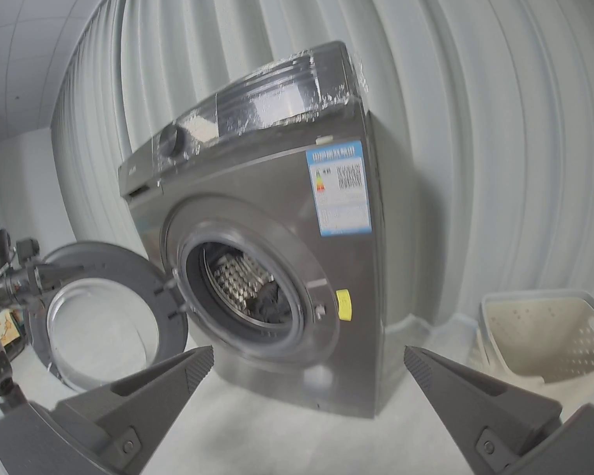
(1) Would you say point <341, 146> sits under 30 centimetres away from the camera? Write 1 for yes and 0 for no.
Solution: 1
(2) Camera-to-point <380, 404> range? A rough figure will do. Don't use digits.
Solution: Forty-eight centimetres.
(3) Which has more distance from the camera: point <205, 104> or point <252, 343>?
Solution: Point <252, 343>.
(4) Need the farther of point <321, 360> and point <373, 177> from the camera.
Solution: Point <321, 360>.
